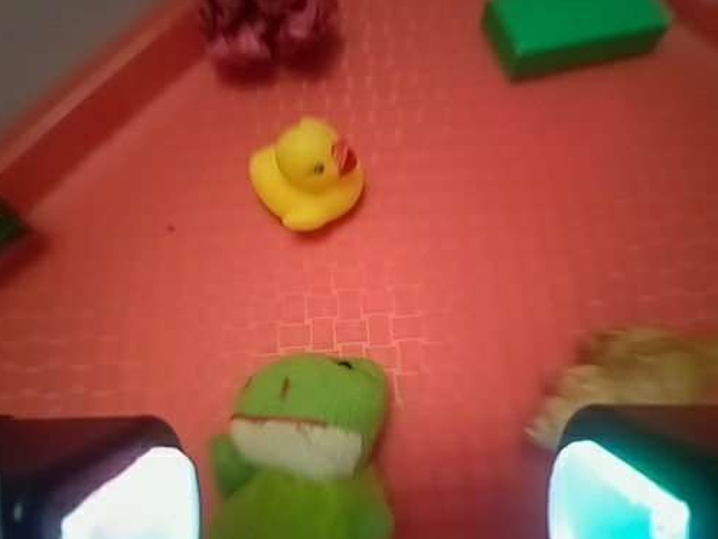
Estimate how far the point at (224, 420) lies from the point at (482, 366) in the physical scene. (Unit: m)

0.078 meters

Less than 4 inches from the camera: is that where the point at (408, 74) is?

No

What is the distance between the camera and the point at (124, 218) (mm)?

Somewhere near 162 millimeters.

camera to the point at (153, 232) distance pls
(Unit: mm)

Its depth is about 160 millimeters.

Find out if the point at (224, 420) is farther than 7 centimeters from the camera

Yes

